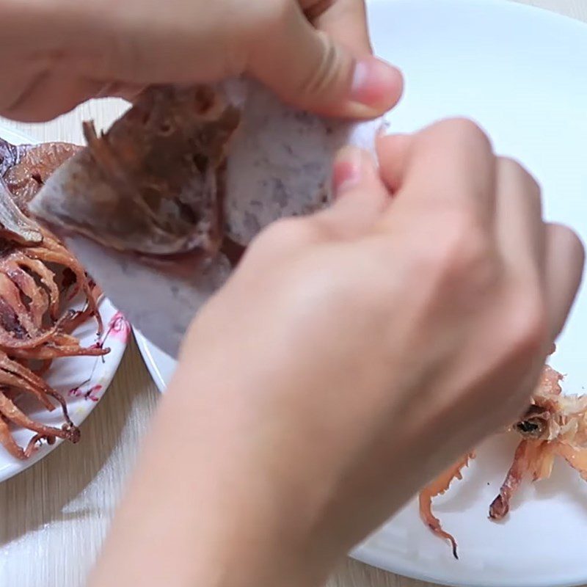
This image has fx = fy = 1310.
> Estimate how far from the lens the dried squid at (188, 191) is. (Unit: mm) No need to be exact. Reply in plain English.
Close to 418 millimeters.
